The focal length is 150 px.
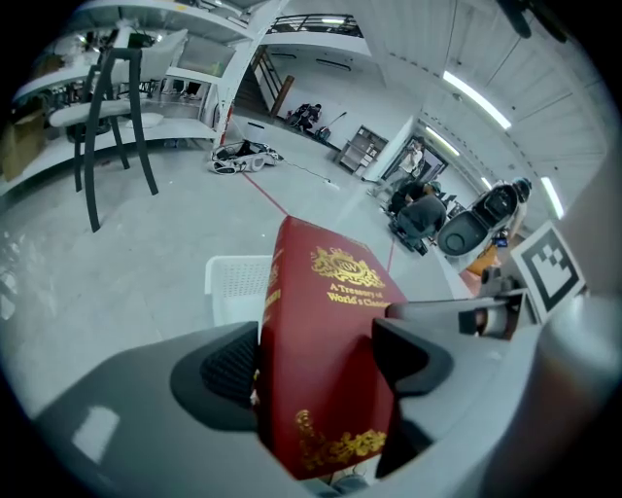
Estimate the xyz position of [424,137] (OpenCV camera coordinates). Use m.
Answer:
(3.848, -3.952, 3.745)

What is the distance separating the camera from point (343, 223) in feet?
3.957

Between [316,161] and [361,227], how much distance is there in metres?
1.759

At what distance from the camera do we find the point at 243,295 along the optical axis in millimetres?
426

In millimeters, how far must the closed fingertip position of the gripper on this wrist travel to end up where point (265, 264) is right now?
283

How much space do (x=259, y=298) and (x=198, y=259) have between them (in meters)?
0.265

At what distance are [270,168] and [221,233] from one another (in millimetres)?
978

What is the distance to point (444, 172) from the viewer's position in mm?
4184

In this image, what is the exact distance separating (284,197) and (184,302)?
864 mm

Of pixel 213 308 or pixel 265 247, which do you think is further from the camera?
pixel 265 247

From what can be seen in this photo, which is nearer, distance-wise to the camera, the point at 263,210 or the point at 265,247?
the point at 265,247

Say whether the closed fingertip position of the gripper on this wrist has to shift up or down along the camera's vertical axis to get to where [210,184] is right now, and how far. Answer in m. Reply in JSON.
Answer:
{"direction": "up", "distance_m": 0.435}

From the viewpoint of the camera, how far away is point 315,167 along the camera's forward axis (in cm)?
206.4

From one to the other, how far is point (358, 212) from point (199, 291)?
1.581m

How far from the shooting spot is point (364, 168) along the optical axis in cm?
342.3

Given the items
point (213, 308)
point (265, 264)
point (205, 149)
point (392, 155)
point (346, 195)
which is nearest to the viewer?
point (213, 308)

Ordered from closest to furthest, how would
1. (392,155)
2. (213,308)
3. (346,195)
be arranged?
(213,308)
(346,195)
(392,155)

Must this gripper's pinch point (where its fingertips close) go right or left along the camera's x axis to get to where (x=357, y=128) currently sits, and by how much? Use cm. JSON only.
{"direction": "right", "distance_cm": 110.7}

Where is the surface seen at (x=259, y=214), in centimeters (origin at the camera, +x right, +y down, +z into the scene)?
(-30.4, -18.8, 76.4)

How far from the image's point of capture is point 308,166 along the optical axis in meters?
1.912

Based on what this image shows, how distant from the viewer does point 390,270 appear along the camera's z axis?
1091 millimetres

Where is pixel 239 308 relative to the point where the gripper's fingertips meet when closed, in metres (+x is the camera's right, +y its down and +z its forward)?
(-0.246, 0.135, 0.301)

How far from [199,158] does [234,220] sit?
0.760 metres

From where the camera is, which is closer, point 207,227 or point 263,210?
point 207,227

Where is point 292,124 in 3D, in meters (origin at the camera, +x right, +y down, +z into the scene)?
(-0.636, -3.338, 3.243)

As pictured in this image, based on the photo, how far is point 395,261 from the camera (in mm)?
1259

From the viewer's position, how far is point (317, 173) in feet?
6.113
